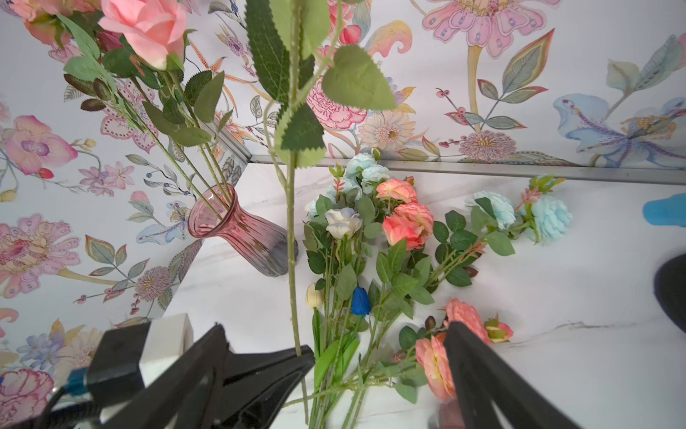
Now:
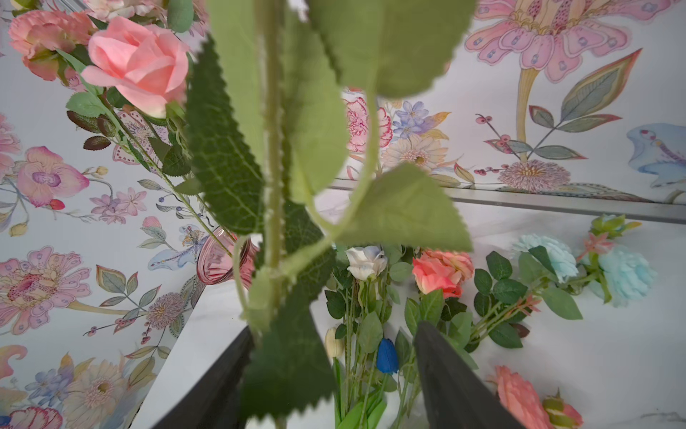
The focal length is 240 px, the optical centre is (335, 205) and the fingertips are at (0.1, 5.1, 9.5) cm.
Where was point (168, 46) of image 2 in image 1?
[169, 5]
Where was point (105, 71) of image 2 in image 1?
[117, 21]
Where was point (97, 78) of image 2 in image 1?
[112, 26]
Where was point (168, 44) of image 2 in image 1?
[169, 4]
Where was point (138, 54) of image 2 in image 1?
[146, 8]
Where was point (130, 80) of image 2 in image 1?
[140, 29]
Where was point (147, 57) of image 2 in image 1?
[153, 12]
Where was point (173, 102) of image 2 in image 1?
[173, 54]
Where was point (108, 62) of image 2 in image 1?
[119, 15]
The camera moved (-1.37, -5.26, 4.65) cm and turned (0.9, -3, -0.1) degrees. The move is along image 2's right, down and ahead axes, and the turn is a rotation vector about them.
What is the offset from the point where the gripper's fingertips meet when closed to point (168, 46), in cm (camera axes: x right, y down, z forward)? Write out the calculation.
Match in image 1: (169, 5)
Lens distortion: small, but non-square pixels can throw off triangulation
Depth ≈ 16.5 cm
Right of the camera ≈ -11.5 cm
Down from the camera ≈ -10.2 cm
From the fingertips = (right, down, depth) − fingertips = (-11.5, -10.2, 16.5) − (0.1, 5.1, 9.5) = (-11.6, -15.3, 7.0) cm
Is that point where the fingertips would close? no
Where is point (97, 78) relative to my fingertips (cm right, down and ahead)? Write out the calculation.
Match in image 1: (112, 26)
Lens distortion: small
Corrected for the turn = (112, 26) rotated by (-0.9, 3, 0.1) degrees = (137, 39)
Parallax in x = 137 − 97 = 40 px
Pixels from centre = 137 − 335 = -198 px
Depth = (focal length × move right − pixels from centre × move ahead) / parallax = (240 × (-1.37) − (-198) × 4.65) / 40 = (-328.8 − (-920.7)) / 40 = 591.9 / 40 = 14.8 cm
Right of the camera ≈ -14.7 cm
Down from the camera ≈ -7.3 cm
From the fingertips = (right, down, depth) − fingertips = (-14.7, -7.3, 14.8) − (0.1, 5.1, 9.5) = (-14.8, -12.4, 5.3) cm
Is that point where the fingertips would close? no
